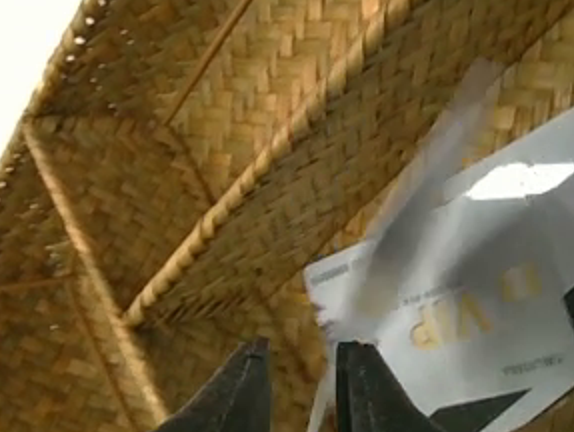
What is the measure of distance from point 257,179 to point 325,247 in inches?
2.69

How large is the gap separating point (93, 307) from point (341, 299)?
0.454 ft

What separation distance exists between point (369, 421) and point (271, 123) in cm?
17.7

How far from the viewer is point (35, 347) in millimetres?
326

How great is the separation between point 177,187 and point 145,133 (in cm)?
2.5

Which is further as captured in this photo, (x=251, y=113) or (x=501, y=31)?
(x=251, y=113)

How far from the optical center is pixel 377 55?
171mm

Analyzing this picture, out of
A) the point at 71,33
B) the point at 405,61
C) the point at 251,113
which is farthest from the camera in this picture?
the point at 251,113

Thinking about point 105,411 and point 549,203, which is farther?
point 105,411

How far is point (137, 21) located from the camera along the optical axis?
0.836 feet

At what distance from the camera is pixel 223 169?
286 millimetres

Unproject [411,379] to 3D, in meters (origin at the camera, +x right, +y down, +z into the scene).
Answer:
(0.037, 0.048, 0.229)

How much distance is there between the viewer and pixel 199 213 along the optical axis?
11.06 inches

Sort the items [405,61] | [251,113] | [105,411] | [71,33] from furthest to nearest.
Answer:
1. [105,411]
2. [251,113]
3. [71,33]
4. [405,61]

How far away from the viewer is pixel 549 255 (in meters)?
0.195

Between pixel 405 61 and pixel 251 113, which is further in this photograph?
pixel 251 113

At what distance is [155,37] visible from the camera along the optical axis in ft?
0.880

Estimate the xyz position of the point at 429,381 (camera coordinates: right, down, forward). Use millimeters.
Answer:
(41, 48, 224)

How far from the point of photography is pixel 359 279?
0.242 m

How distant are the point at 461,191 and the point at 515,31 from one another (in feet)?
0.151

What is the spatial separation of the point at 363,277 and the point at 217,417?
0.140 m

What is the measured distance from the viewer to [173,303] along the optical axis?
23.2 centimetres

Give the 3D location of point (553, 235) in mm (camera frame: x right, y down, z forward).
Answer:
(67, 5, 195)
